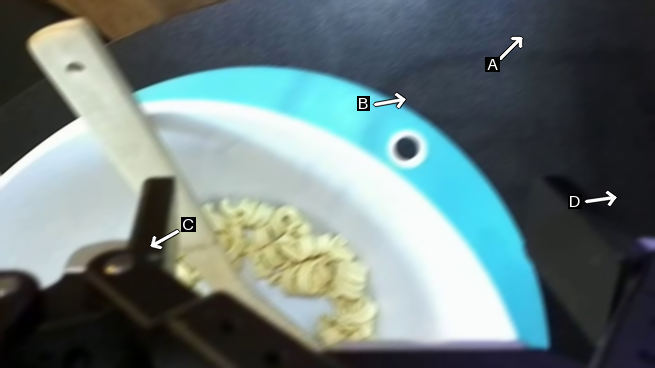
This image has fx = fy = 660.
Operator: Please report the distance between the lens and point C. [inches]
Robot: The depth is 4.9 inches.
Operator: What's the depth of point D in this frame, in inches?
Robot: Close to 16.8 inches.
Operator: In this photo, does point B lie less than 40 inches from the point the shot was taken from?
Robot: yes
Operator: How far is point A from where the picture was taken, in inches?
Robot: I'd estimate 16.5 inches.
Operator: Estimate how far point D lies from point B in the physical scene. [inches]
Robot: Around 5.5 inches, point to point.
